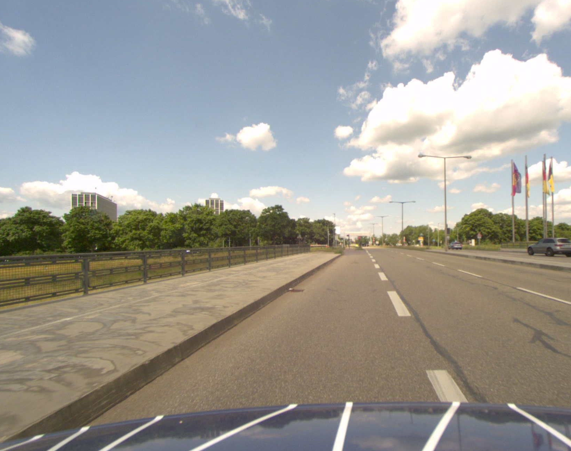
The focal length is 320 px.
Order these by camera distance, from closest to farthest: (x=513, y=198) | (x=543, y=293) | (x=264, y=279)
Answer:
(x=543, y=293) < (x=264, y=279) < (x=513, y=198)

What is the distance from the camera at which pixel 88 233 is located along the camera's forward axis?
275 feet

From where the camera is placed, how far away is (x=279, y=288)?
10.3 meters

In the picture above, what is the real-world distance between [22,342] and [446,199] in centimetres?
3328

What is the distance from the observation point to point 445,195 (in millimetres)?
30945

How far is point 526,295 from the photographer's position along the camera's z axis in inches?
298

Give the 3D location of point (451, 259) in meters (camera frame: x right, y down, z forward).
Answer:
(12.54, 2.55, 21.74)

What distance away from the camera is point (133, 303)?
8479mm

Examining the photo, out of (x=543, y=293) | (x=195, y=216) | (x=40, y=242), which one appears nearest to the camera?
(x=543, y=293)

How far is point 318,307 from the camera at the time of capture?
804 centimetres

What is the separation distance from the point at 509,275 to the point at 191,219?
73.4 metres

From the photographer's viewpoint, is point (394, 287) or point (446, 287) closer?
point (446, 287)

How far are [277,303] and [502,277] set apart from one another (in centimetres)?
912

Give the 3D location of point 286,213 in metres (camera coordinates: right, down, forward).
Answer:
(1.12, -2.66, 72.71)

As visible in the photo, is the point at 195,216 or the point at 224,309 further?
the point at 195,216

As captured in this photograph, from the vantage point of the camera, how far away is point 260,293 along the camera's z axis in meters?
9.31

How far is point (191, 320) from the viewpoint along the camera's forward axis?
6.50 meters

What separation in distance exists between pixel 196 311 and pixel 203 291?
2843 millimetres

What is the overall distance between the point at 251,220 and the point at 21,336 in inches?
2992

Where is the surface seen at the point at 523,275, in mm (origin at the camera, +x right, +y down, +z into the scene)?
(9706, 2023, 11108)

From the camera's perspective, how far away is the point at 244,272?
1564 cm

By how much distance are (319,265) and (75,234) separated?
3195 inches
